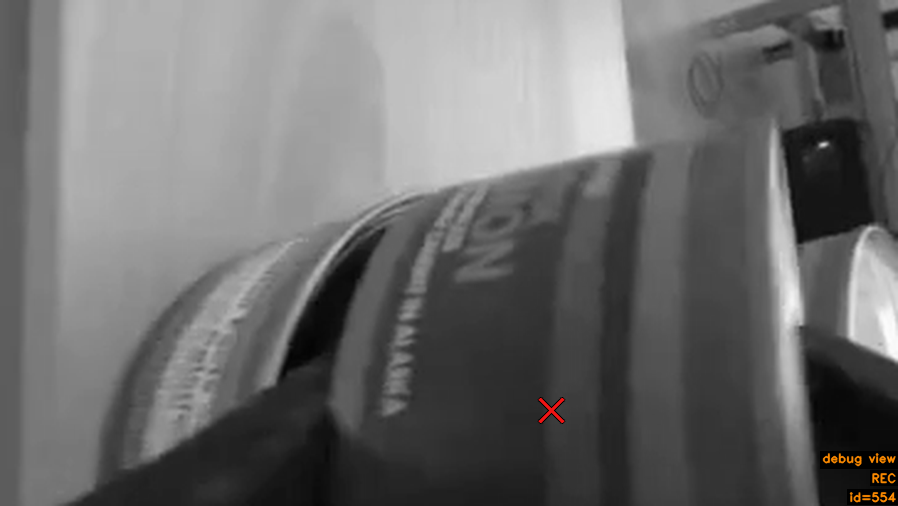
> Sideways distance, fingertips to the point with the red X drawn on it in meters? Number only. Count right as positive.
-0.006
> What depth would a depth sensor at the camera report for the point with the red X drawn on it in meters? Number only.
0.074
